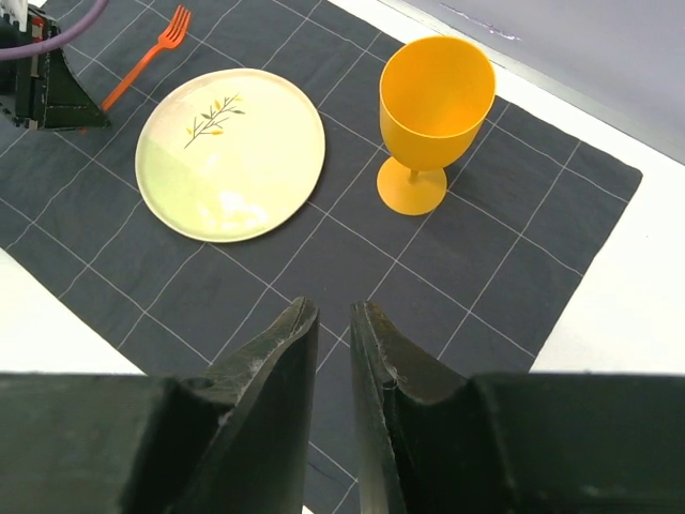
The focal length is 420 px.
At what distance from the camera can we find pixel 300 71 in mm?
495

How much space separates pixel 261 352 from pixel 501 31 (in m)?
0.53

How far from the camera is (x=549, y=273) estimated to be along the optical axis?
1.372ft

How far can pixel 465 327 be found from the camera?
409 mm

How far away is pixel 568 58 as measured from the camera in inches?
18.31

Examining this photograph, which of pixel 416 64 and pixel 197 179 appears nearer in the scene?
pixel 416 64

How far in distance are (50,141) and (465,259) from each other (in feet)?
1.60

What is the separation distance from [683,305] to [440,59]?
336 mm

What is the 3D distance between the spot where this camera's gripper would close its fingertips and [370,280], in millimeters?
279

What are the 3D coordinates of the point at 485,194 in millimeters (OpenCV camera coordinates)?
(154, -63, 443)

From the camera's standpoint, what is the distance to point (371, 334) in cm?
10.2

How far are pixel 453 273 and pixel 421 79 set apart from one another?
0.620 ft

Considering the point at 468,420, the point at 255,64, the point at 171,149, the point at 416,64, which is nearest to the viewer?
the point at 468,420

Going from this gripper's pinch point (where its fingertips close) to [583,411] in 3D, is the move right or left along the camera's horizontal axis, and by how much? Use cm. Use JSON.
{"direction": "right", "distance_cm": 2.1}

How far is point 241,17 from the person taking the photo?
519mm

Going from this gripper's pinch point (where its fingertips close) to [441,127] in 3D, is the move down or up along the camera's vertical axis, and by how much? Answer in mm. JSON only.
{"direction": "up", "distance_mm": 130}

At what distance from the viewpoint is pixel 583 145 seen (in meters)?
0.45

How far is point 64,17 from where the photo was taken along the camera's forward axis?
0.53 m

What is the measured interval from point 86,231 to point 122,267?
0.06 metres

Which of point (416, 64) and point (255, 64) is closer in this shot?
point (416, 64)

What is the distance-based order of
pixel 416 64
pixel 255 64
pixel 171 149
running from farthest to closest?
pixel 255 64
pixel 171 149
pixel 416 64

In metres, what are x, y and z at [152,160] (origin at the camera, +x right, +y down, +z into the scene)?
(-0.209, -0.105, 0.467)

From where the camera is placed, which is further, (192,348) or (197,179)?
(197,179)

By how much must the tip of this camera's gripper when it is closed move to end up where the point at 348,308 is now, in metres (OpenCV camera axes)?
(0.011, 0.036, 0.270)

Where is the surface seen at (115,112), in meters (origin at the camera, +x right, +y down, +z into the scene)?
(-0.266, -0.166, 0.493)

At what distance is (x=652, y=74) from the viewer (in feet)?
1.39

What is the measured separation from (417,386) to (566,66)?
52.5 cm
